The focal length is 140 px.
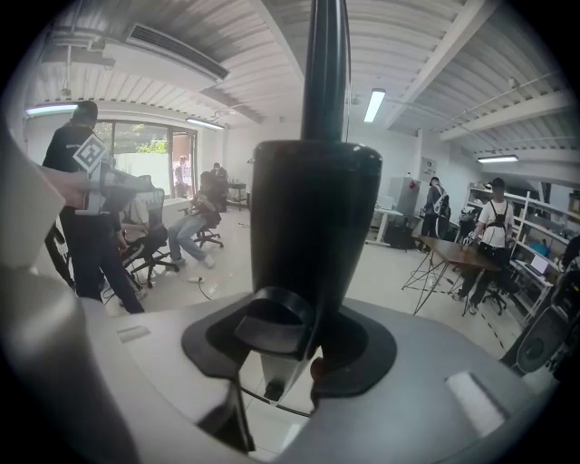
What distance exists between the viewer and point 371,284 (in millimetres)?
1490

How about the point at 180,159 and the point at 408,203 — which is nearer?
the point at 408,203

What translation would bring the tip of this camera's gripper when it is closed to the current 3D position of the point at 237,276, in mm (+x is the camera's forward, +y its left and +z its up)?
(1359, 608, -533)

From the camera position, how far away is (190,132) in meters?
3.156

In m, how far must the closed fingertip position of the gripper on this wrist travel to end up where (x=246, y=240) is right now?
2.346

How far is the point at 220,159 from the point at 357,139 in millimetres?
4188

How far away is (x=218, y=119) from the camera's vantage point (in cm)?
323.4

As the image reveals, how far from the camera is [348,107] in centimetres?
224.8

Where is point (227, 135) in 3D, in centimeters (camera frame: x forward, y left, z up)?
(384.0, 210.9, 301.3)

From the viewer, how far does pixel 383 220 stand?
92.68 inches

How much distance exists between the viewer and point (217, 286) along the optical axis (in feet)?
4.169

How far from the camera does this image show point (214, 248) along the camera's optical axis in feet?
6.400

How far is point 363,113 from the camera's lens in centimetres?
235.2

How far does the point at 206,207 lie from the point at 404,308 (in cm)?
272.8

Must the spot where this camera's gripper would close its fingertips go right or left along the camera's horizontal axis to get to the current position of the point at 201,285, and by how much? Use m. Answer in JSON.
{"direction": "left", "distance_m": 0.944}

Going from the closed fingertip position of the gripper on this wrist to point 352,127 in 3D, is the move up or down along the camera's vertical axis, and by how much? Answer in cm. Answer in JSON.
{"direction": "up", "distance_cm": 248.4}

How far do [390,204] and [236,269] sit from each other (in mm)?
2821

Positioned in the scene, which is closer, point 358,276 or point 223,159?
point 358,276

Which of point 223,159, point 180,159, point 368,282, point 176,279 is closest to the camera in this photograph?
point 176,279

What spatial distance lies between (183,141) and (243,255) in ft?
13.350

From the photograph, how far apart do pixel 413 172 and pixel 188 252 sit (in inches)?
184.38

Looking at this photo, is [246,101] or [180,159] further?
[180,159]

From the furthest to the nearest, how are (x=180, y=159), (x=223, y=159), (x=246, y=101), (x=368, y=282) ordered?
(x=223, y=159), (x=180, y=159), (x=246, y=101), (x=368, y=282)

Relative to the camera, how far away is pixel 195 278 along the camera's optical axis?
1.287 m

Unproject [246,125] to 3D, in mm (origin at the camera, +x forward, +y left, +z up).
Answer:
(3581, 1404, 3117)

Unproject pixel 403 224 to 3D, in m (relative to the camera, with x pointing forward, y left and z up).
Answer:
(2.361, -2.311, 0.034)

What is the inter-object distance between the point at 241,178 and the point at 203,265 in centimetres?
335.5
